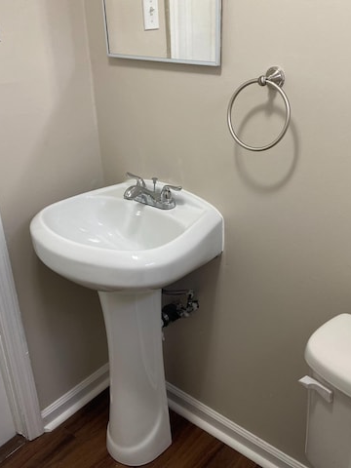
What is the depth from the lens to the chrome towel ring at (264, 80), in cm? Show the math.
Edge pixels: (268, 68), (268, 150)
Physical span across the line of sight ≈ 18.9 cm
Apparent span = 150 - 68 = 82 px
Focal length ≈ 450 px
Distance from the camera = focal length × physical span / apparent span = 450 × 18.9 / 82 = 103.7 cm
